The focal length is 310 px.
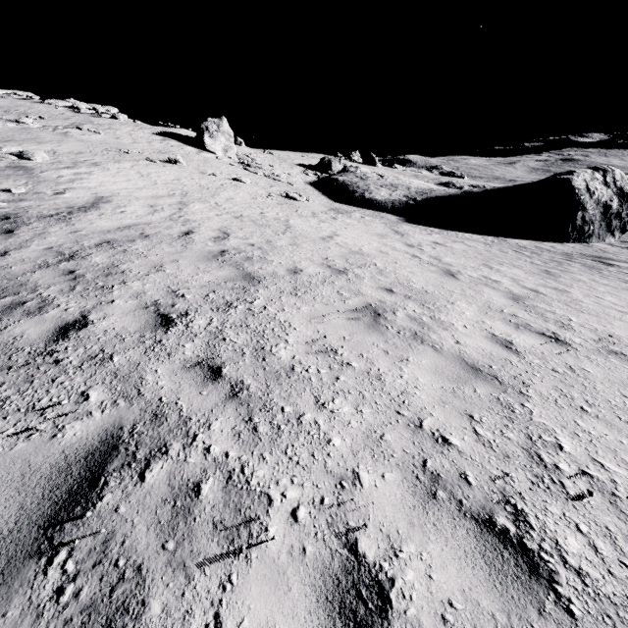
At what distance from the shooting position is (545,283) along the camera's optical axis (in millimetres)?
8742

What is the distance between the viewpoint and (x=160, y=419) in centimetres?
269

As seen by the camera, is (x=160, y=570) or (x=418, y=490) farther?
(x=418, y=490)

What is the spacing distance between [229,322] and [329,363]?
1571mm

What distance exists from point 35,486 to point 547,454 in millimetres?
3960

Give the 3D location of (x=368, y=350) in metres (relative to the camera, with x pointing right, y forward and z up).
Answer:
(0.70, 4.06, -0.48)

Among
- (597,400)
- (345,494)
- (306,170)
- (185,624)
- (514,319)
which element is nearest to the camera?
(185,624)

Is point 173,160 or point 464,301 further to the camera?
point 173,160

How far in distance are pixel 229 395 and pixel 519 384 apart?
333cm

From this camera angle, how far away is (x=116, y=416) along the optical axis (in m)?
2.69

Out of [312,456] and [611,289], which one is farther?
[611,289]

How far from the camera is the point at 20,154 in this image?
14844 mm

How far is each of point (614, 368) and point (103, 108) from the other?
42689mm

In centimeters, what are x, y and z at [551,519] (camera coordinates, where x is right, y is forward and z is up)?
(166, 219, -144)

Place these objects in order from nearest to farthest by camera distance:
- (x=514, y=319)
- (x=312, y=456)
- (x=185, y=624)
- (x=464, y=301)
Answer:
(x=185, y=624)
(x=312, y=456)
(x=514, y=319)
(x=464, y=301)

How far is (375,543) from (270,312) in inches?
131

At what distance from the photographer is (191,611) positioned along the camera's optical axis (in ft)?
5.28

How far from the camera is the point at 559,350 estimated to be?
4.66m

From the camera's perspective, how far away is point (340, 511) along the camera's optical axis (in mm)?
2111

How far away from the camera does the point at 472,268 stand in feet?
30.9

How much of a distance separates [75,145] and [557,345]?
2604 cm

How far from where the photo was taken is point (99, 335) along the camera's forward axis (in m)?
3.75

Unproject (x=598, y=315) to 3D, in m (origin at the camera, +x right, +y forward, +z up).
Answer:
(5.71, 6.32, -0.03)
